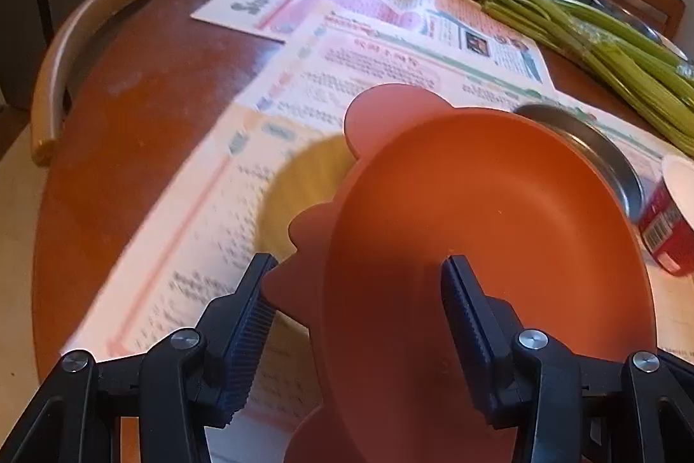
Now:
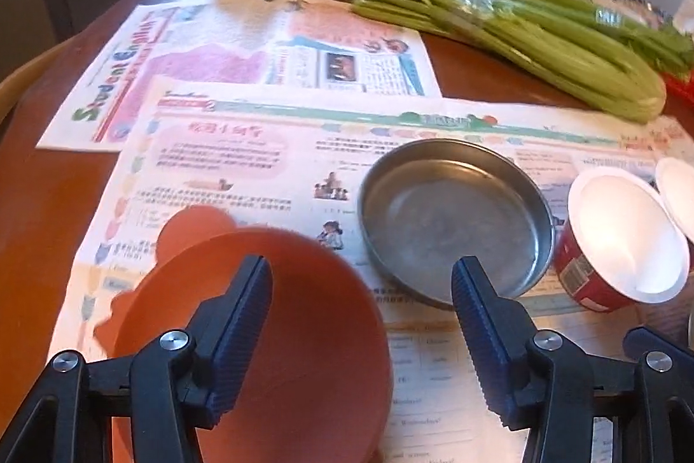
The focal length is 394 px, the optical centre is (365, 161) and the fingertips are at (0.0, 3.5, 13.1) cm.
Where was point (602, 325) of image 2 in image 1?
[672, 285]
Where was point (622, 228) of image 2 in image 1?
out of view
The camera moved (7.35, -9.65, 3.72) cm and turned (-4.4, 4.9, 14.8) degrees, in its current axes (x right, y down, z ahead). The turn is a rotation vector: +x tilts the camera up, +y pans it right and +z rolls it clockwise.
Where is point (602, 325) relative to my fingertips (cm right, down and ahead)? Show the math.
Same point in image 1: (672, 285)
Lens distortion: too large to triangulate
Depth: about 21.8 cm
Right of the camera: about 16.3 cm
Down from the camera: about 11.3 cm
Offset = (right, down, depth) - fingertips = (16.3, 11.3, 21.8) - (0.0, 3.5, 13.1) = (16.3, 7.8, 8.7) cm
Between the fingers? no
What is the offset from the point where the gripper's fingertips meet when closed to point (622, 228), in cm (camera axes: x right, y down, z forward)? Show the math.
Same point in image 1: out of view, so can't triangulate
Depth: about 25.6 cm
Right of the camera: about 20.0 cm
Down from the camera: about 5.2 cm
Offset = (right, down, depth) - fingertips = (20.0, 5.2, 25.6) - (0.0, 3.5, 13.1) = (20.0, 1.7, 12.5) cm
Between the fingers? no
